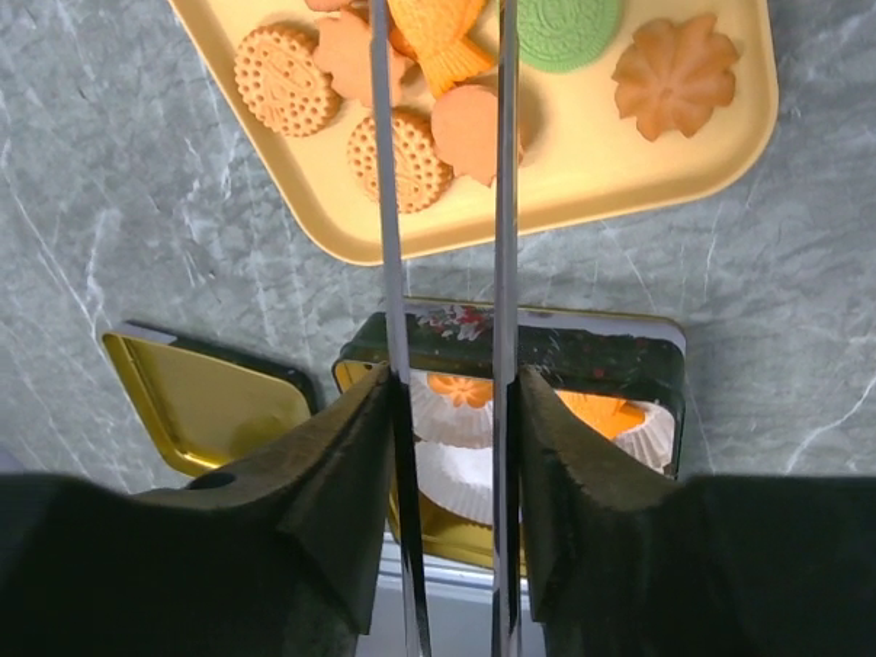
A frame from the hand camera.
<question>If this photo were flipped vertically, which side would the orange cookie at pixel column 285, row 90 be on, left or right?</question>
<answer>Left</answer>
<question>To blur out the orange cookie for privacy, which half of the image can stay sharp, right or left?</question>
<answer>Right</answer>
<question>On which side should I place a label so it sits over the yellow tray at pixel column 589, row 169, right or left?</question>
<answer>Right</answer>
